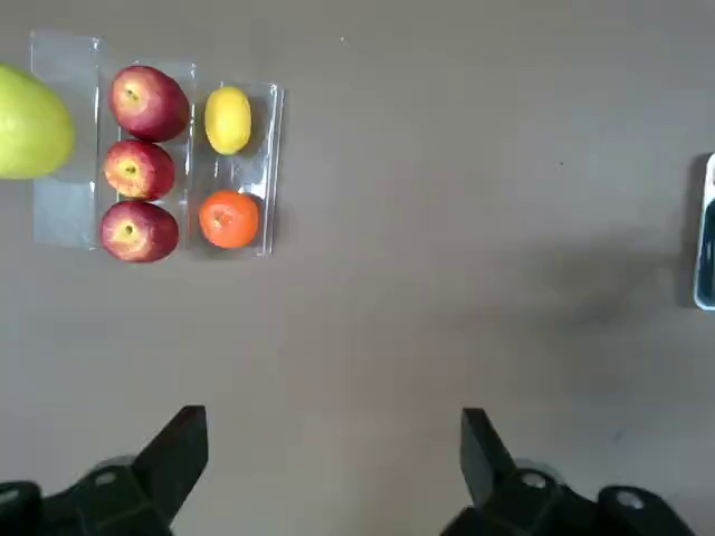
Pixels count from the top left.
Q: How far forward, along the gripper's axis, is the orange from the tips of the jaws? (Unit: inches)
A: 15.8
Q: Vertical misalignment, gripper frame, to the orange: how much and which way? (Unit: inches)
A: up by 3.1
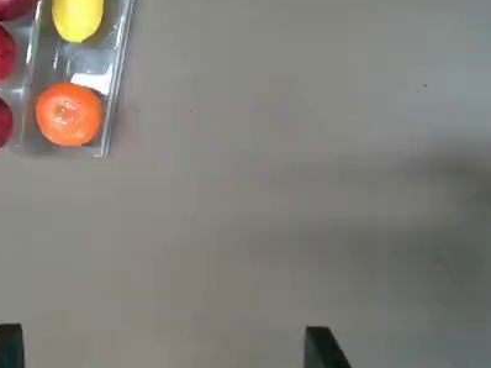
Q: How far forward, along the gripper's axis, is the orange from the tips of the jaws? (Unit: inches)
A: 15.7
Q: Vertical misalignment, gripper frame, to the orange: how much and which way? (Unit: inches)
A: up by 3.2
